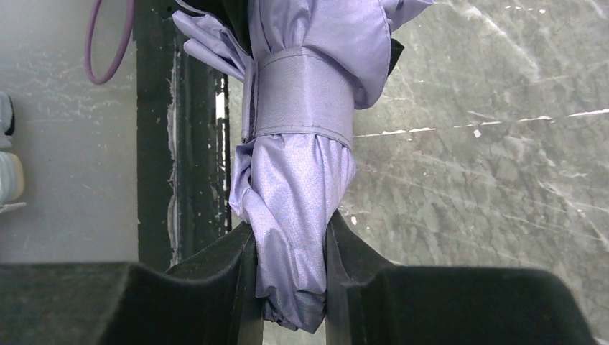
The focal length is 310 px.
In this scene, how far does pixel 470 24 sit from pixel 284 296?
0.319m

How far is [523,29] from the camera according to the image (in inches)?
11.42

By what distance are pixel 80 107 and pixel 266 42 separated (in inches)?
16.12

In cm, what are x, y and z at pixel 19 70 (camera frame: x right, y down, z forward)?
(-41.4, -14.2, 43.9)

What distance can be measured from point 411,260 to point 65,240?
1.378 ft

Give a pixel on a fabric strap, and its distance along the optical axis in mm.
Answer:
[301, 93], 109 mm

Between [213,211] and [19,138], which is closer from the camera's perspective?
[213,211]

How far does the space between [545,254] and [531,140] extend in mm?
101

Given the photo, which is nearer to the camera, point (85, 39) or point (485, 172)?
point (485, 172)

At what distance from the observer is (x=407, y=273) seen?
33 mm

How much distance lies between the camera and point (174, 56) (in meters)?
0.376

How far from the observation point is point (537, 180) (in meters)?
0.276

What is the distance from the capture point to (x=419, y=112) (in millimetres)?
306

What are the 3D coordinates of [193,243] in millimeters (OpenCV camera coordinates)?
(-131, 81, 349)

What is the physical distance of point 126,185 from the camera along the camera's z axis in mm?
377

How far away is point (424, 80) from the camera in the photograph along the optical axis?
0.308 meters

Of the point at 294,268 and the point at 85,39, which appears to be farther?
the point at 85,39

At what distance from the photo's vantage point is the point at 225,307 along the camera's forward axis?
0.062 m
